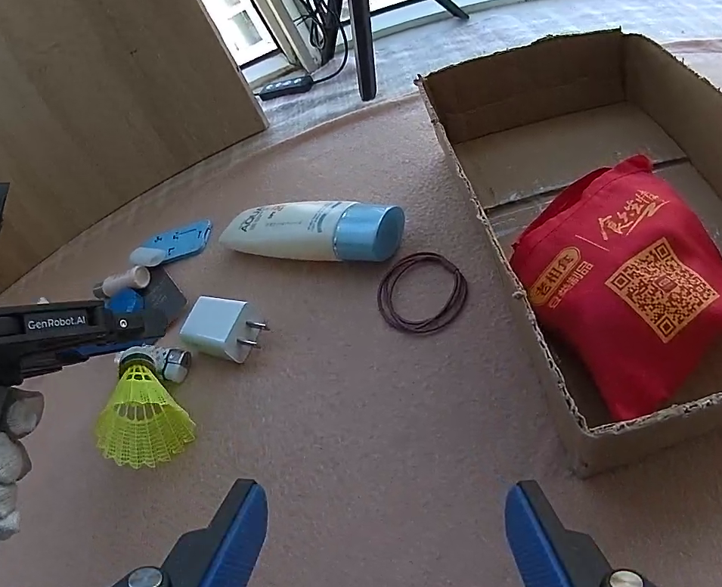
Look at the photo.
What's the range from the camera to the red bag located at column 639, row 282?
about 6.3 in

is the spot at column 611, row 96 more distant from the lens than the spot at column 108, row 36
no

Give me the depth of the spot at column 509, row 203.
about 10.8 in

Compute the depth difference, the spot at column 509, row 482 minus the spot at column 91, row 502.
about -3.4 in

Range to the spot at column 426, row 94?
about 10.8 in

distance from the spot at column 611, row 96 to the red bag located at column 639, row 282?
about 8.6 in

